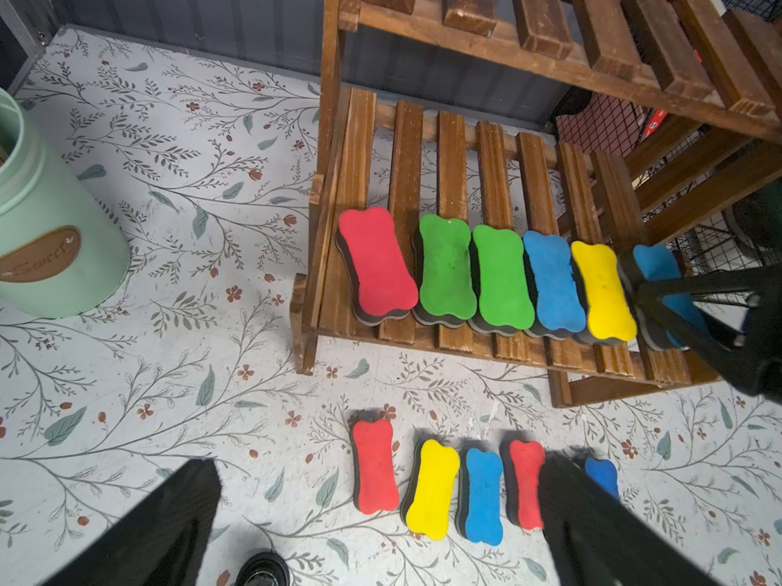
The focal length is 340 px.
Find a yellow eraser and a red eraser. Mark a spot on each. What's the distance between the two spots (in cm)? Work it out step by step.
Yellow eraser: at (425, 519), depth ≈ 29.6 cm
Red eraser: at (378, 496), depth ≈ 29.5 cm
Offset across the image ≈ 4.5 cm
Depth offset = 29.6 - 29.5 = 0.1 cm
Total distance = sqrt(offset across the image^2 + depth offset^2) = sqrt(4.5^2 + 0.1^2) = 4.5 cm
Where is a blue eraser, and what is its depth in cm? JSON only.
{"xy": [483, 523], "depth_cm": 30.3}
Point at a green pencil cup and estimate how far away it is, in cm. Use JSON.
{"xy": [23, 234], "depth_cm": 23.1}
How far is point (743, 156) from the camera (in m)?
0.236
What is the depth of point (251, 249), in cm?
38.3
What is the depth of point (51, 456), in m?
0.276
